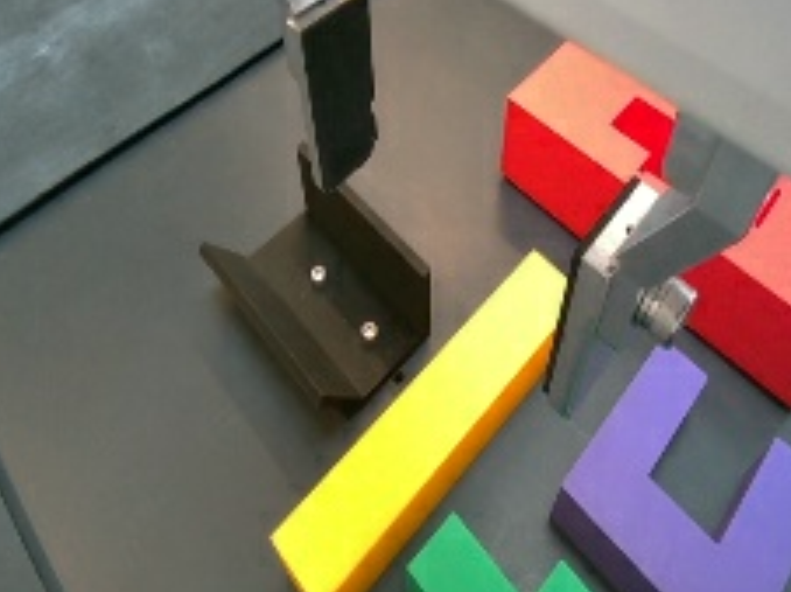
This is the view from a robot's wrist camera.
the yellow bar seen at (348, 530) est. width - 5 centimeters
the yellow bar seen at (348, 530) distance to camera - 26 centimeters
